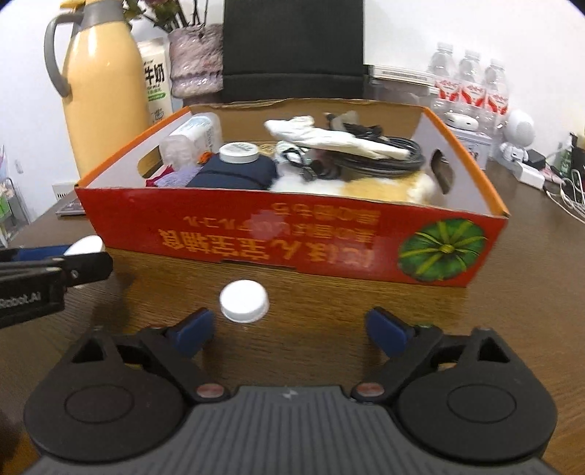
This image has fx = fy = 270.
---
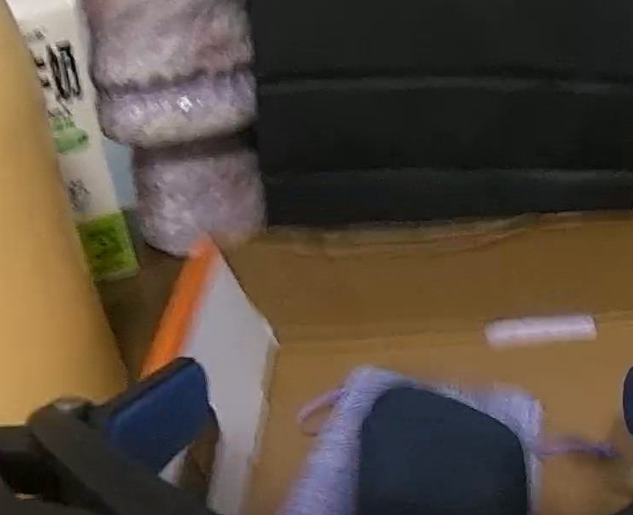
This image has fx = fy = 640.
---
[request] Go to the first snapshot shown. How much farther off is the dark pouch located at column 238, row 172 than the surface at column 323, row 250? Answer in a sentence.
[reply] Depth difference is 6.9cm.
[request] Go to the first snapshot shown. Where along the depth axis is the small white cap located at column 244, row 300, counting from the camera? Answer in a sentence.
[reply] I'd say 15.9cm.
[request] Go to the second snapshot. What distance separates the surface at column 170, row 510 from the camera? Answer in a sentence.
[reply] Its depth is about 7.2cm.
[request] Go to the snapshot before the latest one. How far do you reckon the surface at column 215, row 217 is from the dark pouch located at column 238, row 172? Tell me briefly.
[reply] Somewhere around 8.9cm.
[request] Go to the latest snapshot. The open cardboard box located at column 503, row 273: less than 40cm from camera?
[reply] yes
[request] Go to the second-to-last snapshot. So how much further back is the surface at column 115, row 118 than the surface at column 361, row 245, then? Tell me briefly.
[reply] Roughly 12.0cm farther from the camera.
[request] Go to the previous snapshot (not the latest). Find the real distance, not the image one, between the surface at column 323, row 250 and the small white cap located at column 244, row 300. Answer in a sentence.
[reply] It's about 5.8cm.
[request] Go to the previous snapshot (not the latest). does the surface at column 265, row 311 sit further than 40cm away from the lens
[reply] no
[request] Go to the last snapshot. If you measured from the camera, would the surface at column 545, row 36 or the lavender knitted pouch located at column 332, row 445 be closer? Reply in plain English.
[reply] The lavender knitted pouch located at column 332, row 445, I think.
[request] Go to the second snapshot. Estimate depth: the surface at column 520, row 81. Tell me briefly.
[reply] 37.3cm.
